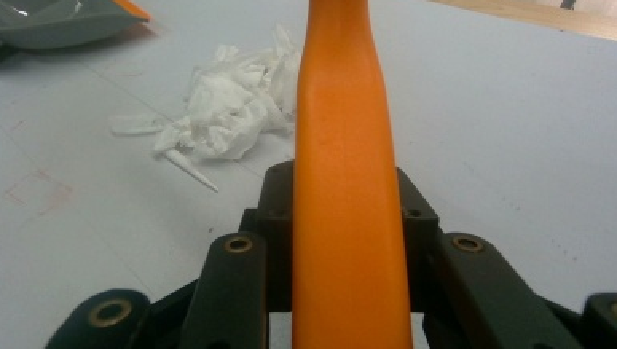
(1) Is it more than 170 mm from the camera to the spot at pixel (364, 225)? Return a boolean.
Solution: False
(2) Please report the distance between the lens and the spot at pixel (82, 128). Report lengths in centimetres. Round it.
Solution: Its depth is about 27 cm.
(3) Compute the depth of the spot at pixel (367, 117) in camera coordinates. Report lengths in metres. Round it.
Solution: It's 0.08 m away.
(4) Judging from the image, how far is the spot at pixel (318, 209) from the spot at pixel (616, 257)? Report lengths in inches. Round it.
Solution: Best guess: 8 in.
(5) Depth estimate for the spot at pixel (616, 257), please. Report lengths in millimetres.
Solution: Estimated at 180 mm.
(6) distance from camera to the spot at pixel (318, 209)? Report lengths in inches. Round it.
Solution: Close to 3 in.
